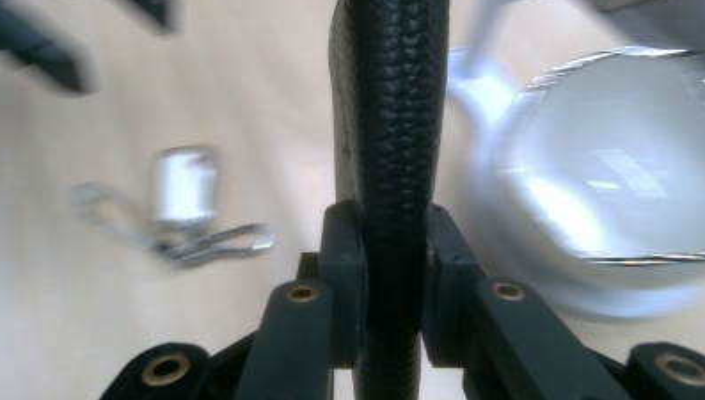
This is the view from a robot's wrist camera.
camera-nearest of the fob at x=185, y=182 and the bowl at x=611, y=185 = bowl
the point at x=126, y=182 to the bowl at x=611, y=185 dist (meters) = 0.32
camera-nearest of the point at x=480, y=308 and the point at x=166, y=130 = point at x=480, y=308
the point at x=126, y=182 distance to camera (meters) = 0.28
real distance the point at x=544, y=56 to the fob at x=185, y=182 (meters) = 0.35
viewer distance to the point at x=544, y=56 (meters) = 0.38
camera range to the point at x=684, y=169 (meters) = 0.20
